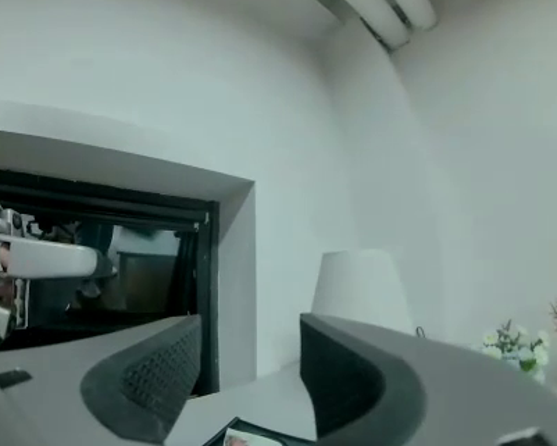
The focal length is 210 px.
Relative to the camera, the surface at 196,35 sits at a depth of 611 millimetres.
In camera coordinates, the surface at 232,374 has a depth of 640 millimetres.
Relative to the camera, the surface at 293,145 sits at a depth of 809 millimetres.
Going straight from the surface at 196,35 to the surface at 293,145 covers 611 millimetres.
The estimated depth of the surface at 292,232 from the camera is 711 millimetres.
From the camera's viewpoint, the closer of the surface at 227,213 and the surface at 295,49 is the surface at 227,213.
